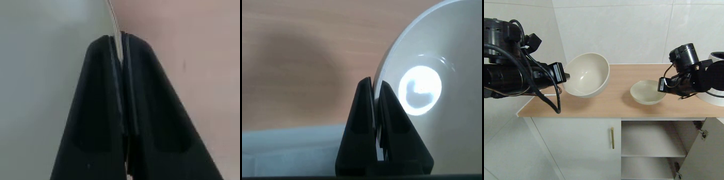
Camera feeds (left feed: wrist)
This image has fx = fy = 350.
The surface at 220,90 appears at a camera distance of 20.2 centimeters.
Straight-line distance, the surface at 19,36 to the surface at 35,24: 1.0 centimeters.
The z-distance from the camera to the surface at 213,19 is 20.9 centimeters.
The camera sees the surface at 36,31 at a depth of 15.7 centimeters.
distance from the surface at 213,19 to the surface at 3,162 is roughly 14.2 centimeters
